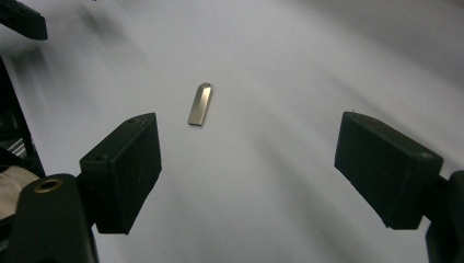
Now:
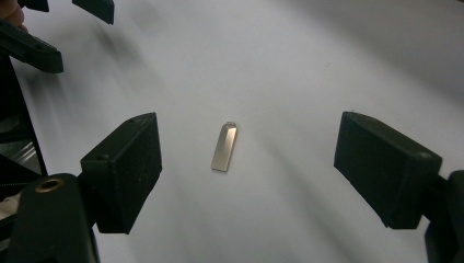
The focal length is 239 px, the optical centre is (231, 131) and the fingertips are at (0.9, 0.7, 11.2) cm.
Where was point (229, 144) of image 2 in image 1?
[204, 100]
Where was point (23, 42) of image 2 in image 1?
[8, 6]
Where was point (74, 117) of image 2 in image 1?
[60, 92]
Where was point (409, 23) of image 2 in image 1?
out of view
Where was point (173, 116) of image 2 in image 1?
[154, 83]
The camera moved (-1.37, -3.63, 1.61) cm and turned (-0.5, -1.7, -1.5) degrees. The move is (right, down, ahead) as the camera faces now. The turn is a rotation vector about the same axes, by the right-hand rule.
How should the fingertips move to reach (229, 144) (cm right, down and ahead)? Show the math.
Same point in image 1: (204, 100)
Lens distortion: small
Without the rotation = (204, 100) rotated by (0.5, 1.7, 1.5) degrees = (212, 97)
Disparity in y = 97 - 144 = -47 px
Pixels from centre = 97 - 131 = -34 px
Depth = (focal length × move down - pixels from centre × move ahead) / disparity = (239 × (-3.63) - (-34) × 1.61) / (-47) = (-867.57 - (-54.74)) / (-47) = -812.83 / (-47) = 17.3 cm
Right of the camera = (x - centre x) × depth / focal length = (229 - 231) × 17.3 / 239 = -0.1 cm
Down from the camera = (y - centre y) × depth / focal length = (144 - 131) × 17.3 / 239 = 0.9 cm
Offset = (right, down, depth) - fingertips = (-0.1, 0.9, 17.3) - (0.9, 0.7, 11.2) = (-1.0, 0.2, 6.1) cm
Is that point where the fingertips would close? no
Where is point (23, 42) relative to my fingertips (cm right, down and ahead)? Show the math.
Same point in image 1: (8, 6)
Lens distortion: small
Without the rotation = (8, 6) rotated by (0.5, 1.7, 1.5) degrees = (23, 1)
Disparity in y = 1 - 42 = -41 px
Pixels from centre = 1 - 131 = -130 px
Depth = (focal length × move down - pixels from centre × move ahead) / disparity = (239 × (-3.63) - (-130) × 1.61) / (-41) = (-867.57 - (-209.3)) / (-41) = -658.27 / (-41) = 16.1 cm
Right of the camera ≈ -14.2 cm
Down from the camera ≈ -6.1 cm
Offset = (right, down, depth) - fingertips = (-14.2, -6.1, 16.1) - (0.9, 0.7, 11.2) = (-15.1, -6.8, 4.9) cm
Is that point where the fingertips would close? no
